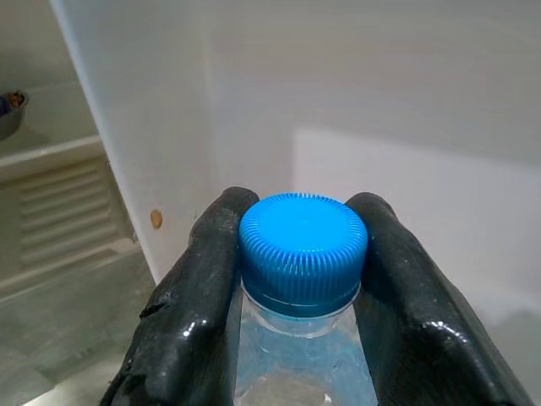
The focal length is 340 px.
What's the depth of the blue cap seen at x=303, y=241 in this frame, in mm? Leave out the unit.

74

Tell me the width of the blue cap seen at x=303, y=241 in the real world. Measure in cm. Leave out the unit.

2.6

